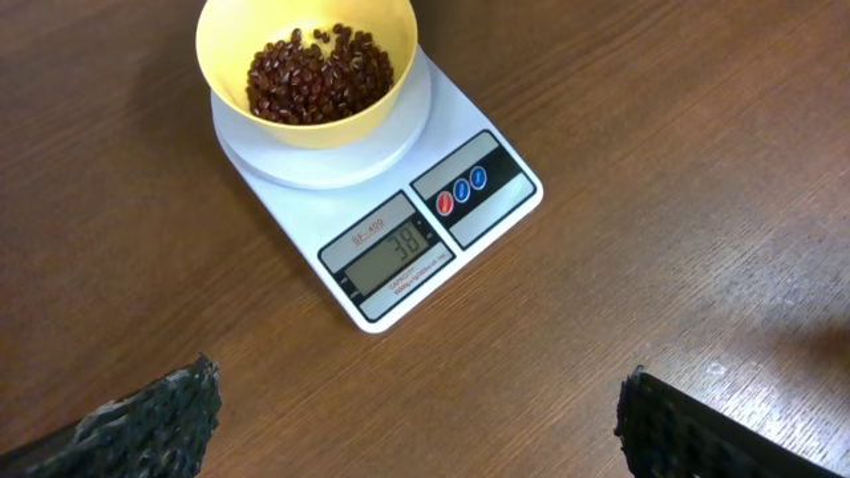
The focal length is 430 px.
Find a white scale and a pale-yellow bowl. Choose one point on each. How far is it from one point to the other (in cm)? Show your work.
White scale: pixel (391, 206), depth ~ 27.5 cm
Pale-yellow bowl: pixel (241, 24), depth ~ 25.5 cm
Offset in the image plane ~ 13.9 cm
Depth offset = 27.5 - 25.5 = 2.0 cm
Straight-line distance = sqrt(offset in the image plane**2 + depth offset**2) = sqrt(13.9**2 + 2.0**2) = 14.0 cm
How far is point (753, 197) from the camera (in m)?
0.313
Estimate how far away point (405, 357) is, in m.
0.270
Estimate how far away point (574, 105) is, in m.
0.328
